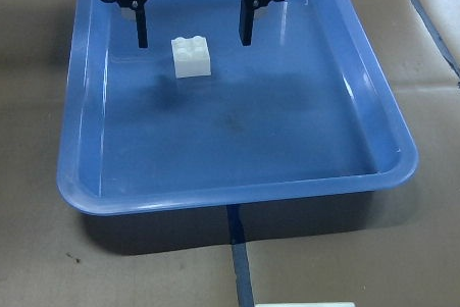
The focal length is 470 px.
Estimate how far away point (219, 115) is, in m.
0.413
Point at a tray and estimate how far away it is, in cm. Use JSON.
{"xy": [294, 116], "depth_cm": 41.8}
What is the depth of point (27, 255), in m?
0.323
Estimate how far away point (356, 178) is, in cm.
34.1
